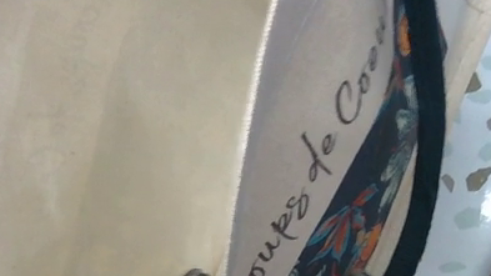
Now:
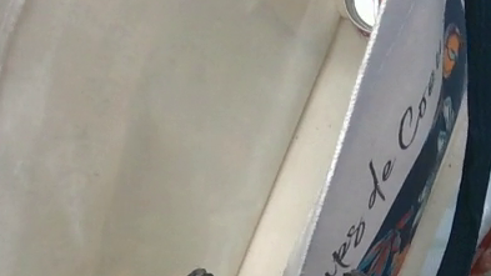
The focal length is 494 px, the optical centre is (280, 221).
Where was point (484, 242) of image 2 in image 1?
out of view
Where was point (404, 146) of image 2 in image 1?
moved
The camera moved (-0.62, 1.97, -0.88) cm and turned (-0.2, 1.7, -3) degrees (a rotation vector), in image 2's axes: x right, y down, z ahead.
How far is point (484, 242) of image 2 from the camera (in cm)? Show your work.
In image 1: out of view, so can't triangulate
Depth ≈ 31.7 cm
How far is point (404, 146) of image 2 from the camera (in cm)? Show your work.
In image 1: it moved, so can't triangulate
Depth ≈ 18.6 cm
